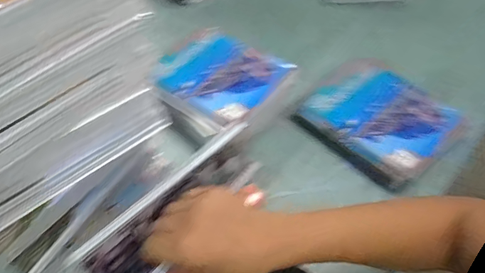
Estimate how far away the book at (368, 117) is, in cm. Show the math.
Endpoints: (323, 79), (434, 161)
Real span ≈ 20.7 cm
Span in the image = √((434 − 323)² + (161 − 79)²) = 138 px
Focal length ≈ 400 px
Depth = focal length × real span ÷ span in the image = 400 × 20.7 ÷ 138 = 60.0 cm
